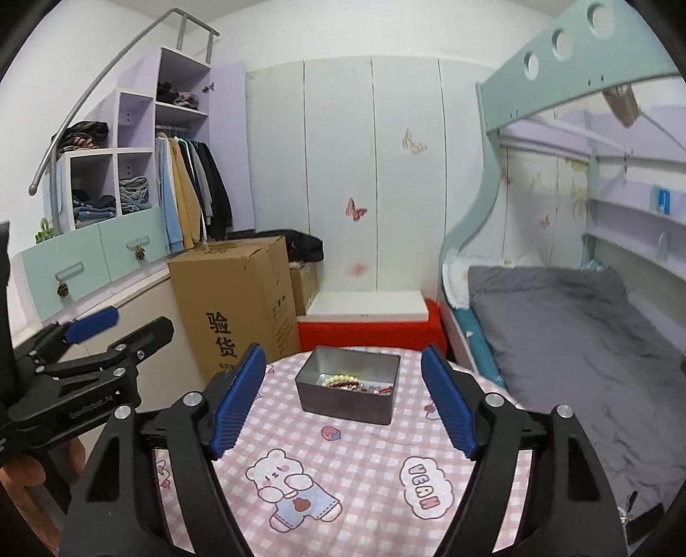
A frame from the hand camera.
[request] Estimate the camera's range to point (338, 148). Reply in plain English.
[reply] Around 4.4 ft.
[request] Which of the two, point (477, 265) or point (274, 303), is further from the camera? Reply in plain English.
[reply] Point (477, 265) sits farther back.
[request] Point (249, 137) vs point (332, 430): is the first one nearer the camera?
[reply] no
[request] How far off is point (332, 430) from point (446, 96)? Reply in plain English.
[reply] Roughly 5.3 ft in a straight line.
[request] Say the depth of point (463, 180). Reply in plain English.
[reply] Roughly 4.3 ft.
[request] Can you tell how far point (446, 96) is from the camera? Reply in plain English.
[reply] About 3.8 ft from the camera.
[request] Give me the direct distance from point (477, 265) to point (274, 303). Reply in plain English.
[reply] Best guess: 3.4 ft.
